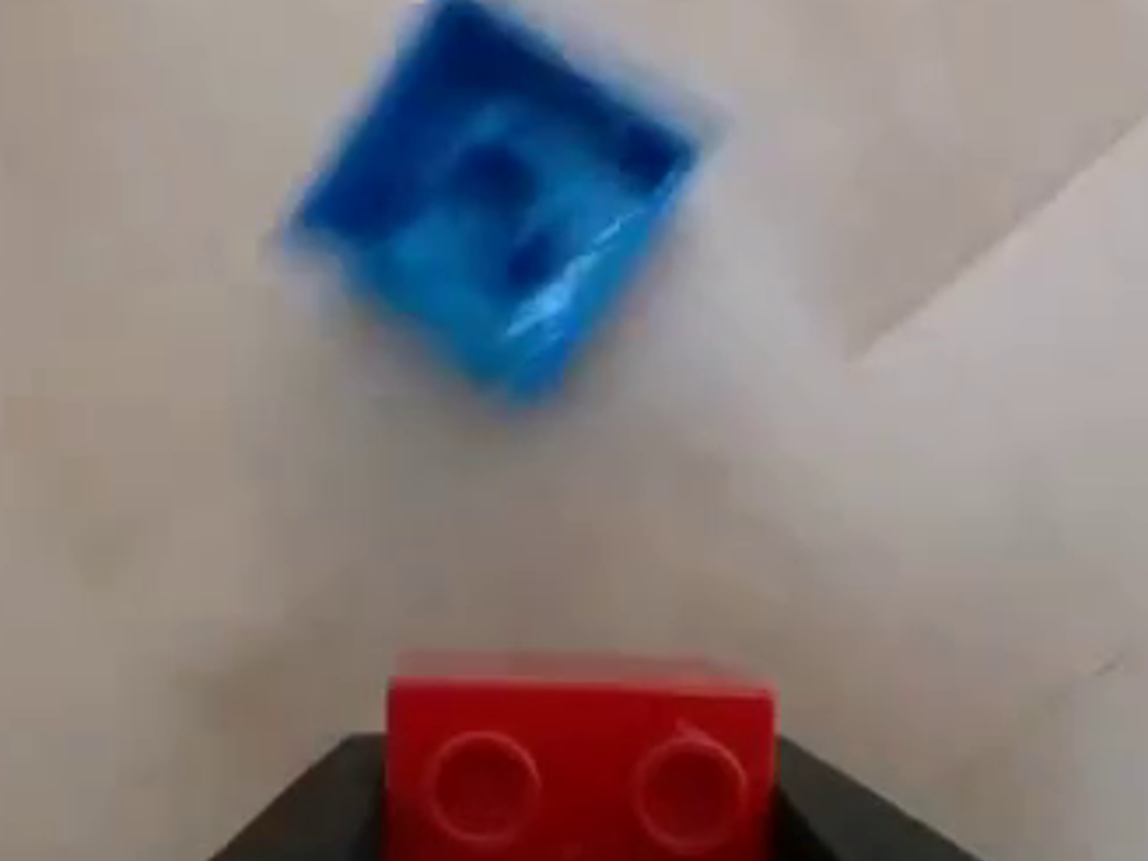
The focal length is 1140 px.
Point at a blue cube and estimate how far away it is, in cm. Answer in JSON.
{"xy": [495, 187], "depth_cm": 11.5}
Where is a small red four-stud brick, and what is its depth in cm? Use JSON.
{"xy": [582, 855], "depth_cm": 8.7}
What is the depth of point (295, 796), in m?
0.089
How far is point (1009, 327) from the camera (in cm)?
12.8
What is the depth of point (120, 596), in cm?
14.6
